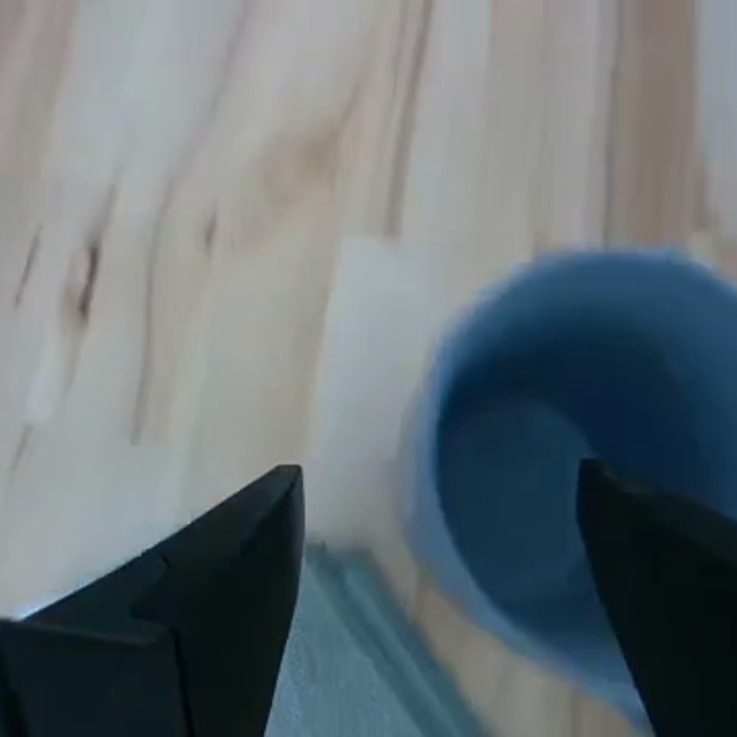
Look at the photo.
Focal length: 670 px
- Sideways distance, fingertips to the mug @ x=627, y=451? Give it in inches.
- 2.6in to the right, approximately.
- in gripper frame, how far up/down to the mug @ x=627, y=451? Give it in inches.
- It's 1.4in down in the gripper's frame.
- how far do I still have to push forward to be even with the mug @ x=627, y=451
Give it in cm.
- Still 8.5cm.
